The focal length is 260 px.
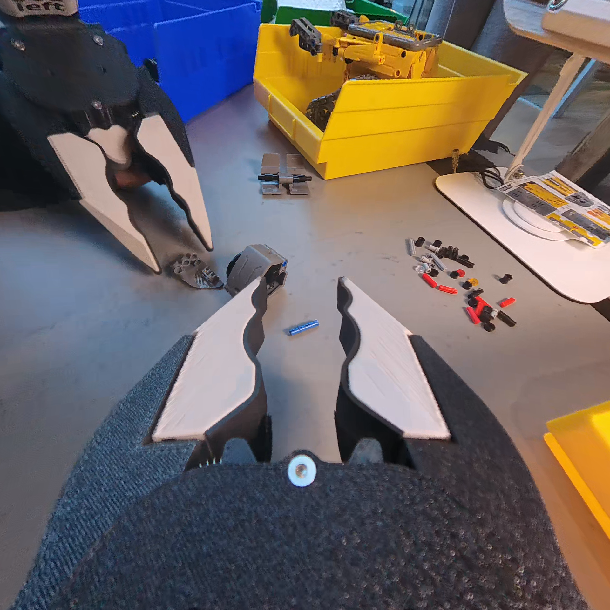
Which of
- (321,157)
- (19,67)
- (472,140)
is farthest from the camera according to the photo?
(472,140)

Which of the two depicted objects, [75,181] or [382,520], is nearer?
[382,520]

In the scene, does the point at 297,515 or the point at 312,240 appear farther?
the point at 312,240

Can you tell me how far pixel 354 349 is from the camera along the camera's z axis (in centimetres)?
9.6

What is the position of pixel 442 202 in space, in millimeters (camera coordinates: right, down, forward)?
(175, -131, 326)

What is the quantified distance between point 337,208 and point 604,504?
0.291 metres

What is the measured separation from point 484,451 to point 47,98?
0.278 m

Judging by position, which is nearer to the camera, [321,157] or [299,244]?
[299,244]

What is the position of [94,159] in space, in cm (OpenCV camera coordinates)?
(-14.4, -9.9, 17.5)

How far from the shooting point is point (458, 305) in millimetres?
231

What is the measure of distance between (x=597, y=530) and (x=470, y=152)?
1.544 feet

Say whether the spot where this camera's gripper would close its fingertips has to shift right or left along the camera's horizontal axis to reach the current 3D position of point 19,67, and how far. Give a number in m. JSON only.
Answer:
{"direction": "left", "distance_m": 0.172}

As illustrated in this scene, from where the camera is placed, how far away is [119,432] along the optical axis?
0.062 metres

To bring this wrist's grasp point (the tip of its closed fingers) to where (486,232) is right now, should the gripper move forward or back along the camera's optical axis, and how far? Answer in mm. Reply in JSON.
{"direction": "forward", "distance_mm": 146}

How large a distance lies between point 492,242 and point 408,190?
0.119 meters

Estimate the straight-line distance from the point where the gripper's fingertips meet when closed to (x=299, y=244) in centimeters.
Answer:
11.2

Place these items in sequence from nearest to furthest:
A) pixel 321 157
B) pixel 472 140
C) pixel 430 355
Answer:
pixel 430 355, pixel 321 157, pixel 472 140

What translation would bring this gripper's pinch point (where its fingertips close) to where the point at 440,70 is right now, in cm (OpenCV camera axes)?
(21.5, -35.9, 25.4)

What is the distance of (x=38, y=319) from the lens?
182 mm

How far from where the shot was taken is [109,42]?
174 mm

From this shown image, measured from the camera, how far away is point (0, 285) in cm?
19.3

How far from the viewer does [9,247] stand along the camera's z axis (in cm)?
21.4

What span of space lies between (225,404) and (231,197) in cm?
26.9

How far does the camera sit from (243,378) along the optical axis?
0.076 m

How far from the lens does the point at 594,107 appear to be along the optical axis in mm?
3022

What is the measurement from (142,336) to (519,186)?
0.470m

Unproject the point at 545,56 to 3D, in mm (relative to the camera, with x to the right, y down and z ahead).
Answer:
(627, -647, 665)
